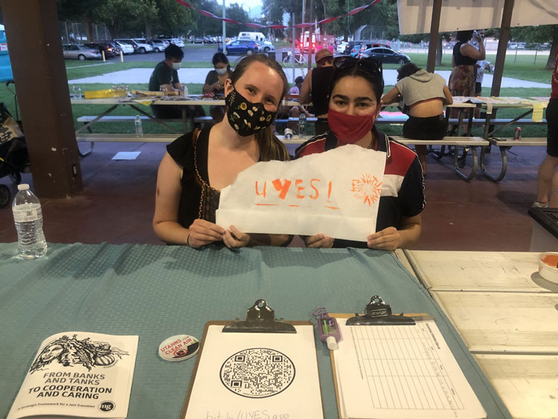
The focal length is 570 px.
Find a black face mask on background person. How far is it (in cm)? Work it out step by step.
Position in the image: (246, 114)
Opposite edges: (225, 100), (266, 127)
Span in pixels = √((266 − 225)² + (127 − 100)²) = 49 px
Actual span ≈ 14.7 cm
Depth = focal length × actual span / span in pixels = 570 × 14.7 / 49 = 171.0 cm
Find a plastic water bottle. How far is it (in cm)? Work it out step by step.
Position in the image: (28, 224)
Opposite edges: (23, 183), (33, 258)
Span in pixels = √((33 − 23)² + (258 − 183)²) = 76 px
Actual span ≈ 22.0 cm
Depth = focal length × actual span / span in pixels = 570 × 22.0 / 76 = 165.0 cm
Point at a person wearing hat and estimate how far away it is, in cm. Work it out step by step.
Position in the image: (318, 88)
Opposite edges: (316, 135), (321, 49)
Span in pixels = √((321 − 316)² + (135 − 49)²) = 86 px
Actual span ≈ 67.6 cm
Depth = focal length × actual span / span in pixels = 570 × 67.6 / 86 = 448.0 cm
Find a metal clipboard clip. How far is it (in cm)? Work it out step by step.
Position in the image: (260, 321)
Opposite edges: (224, 326), (294, 326)
Span in pixels = 294 − 224 = 70 px
Actual span ≈ 16.2 cm
Depth = focal length × actual span / span in pixels = 570 × 16.2 / 70 = 131.9 cm
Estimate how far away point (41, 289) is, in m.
1.465
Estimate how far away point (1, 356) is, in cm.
124.1
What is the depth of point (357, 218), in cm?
160.7
